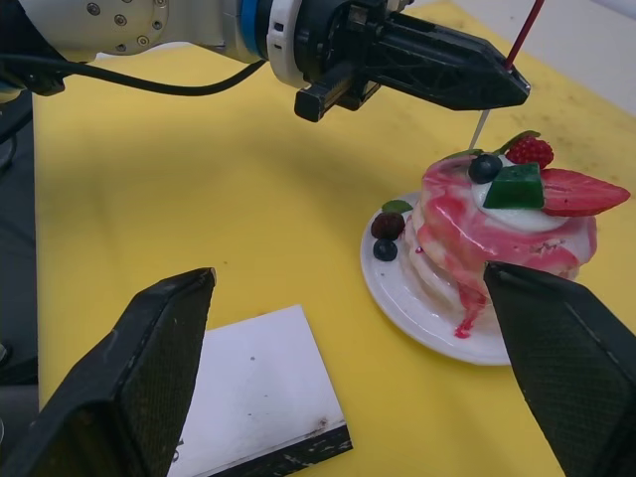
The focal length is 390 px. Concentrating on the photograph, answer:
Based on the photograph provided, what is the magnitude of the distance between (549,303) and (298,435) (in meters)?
0.133

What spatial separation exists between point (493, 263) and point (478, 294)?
90mm

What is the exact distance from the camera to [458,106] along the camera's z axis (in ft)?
0.600

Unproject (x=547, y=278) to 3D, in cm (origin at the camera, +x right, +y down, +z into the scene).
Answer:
(4.8, 0.9, 8.1)

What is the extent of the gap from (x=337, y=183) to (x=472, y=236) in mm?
130

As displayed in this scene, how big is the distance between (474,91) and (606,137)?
0.246m

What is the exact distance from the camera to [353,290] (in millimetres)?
226

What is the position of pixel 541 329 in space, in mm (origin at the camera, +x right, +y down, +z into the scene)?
(45, 19, 78)

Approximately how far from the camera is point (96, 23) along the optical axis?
0.190m

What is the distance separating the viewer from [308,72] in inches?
7.65

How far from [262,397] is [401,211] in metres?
0.137

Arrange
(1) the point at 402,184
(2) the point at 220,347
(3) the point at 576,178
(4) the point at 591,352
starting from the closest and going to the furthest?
(4) the point at 591,352 < (3) the point at 576,178 < (2) the point at 220,347 < (1) the point at 402,184

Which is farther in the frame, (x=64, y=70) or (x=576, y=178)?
(x=64, y=70)

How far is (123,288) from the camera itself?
21.8cm

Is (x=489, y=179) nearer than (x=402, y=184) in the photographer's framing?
Yes

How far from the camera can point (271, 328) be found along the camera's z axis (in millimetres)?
202

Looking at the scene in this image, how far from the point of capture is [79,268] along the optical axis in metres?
0.226

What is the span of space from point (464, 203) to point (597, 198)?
0.052 metres

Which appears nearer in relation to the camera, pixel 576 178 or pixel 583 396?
pixel 583 396

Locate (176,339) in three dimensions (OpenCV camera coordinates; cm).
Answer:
(-2.8, 2.0, 7.5)

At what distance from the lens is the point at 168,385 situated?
0.071 metres

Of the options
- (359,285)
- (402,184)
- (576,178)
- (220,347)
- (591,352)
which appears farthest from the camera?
(402,184)

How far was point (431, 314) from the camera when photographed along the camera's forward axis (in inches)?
7.94
